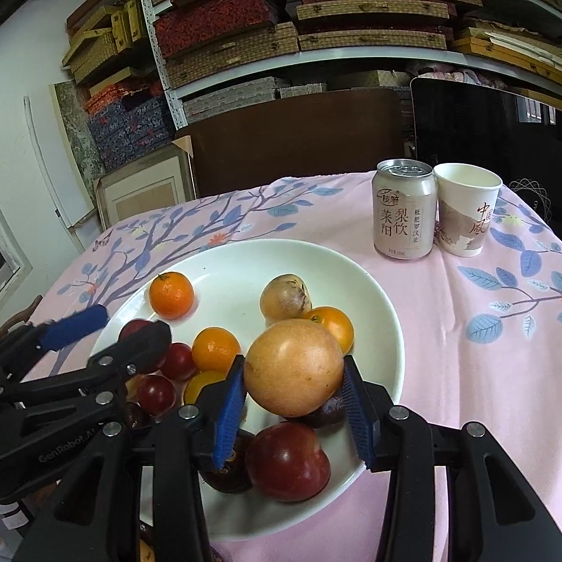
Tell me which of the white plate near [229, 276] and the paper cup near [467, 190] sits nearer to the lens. The paper cup.
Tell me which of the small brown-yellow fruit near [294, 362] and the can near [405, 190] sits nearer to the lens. The small brown-yellow fruit.
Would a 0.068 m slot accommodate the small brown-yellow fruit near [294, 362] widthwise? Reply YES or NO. YES.
